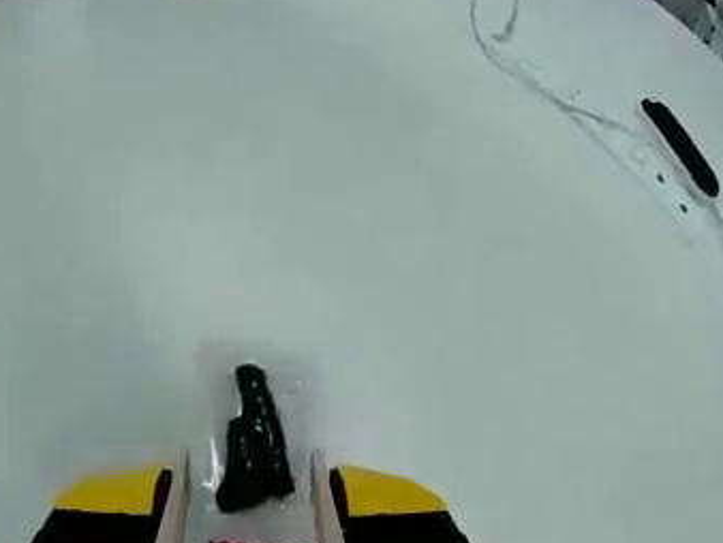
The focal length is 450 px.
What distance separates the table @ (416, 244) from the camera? roughly 25.3cm
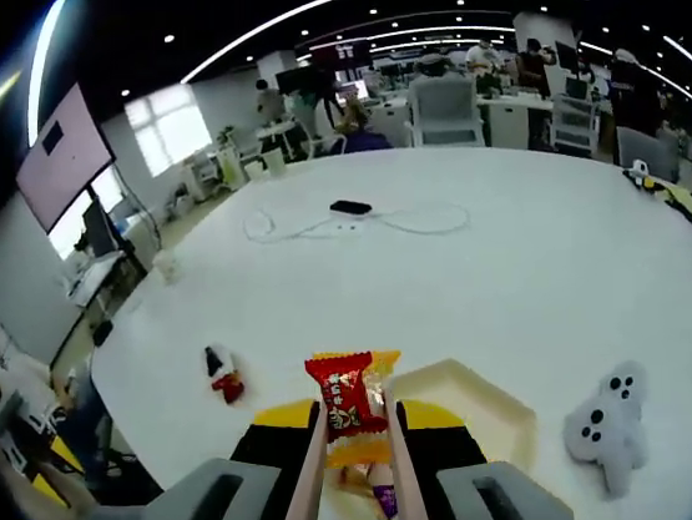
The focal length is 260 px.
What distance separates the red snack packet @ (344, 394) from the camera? roughly 10.2cm
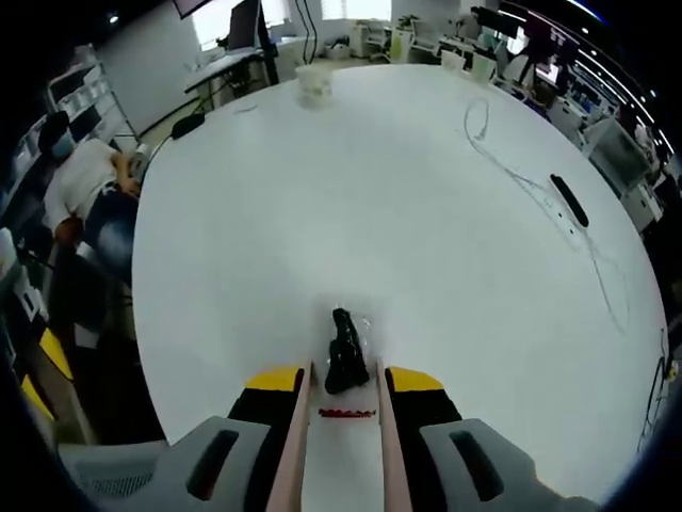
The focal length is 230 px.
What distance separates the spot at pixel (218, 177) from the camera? roughly 27.6cm
